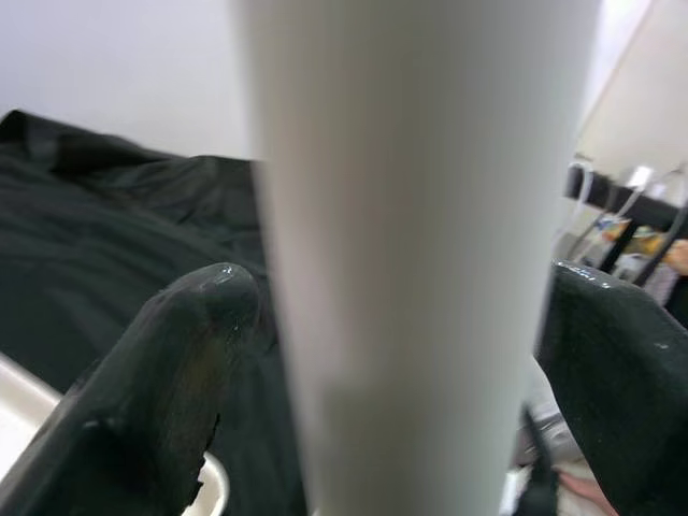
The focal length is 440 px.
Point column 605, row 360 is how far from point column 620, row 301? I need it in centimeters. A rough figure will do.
1
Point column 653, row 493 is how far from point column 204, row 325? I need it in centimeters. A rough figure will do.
7
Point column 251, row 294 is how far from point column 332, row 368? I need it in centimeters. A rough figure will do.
2
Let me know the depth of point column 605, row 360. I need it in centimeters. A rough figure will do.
7
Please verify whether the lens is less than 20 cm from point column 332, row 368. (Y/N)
Y.
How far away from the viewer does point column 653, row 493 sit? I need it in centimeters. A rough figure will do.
6
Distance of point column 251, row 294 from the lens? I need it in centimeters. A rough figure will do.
9
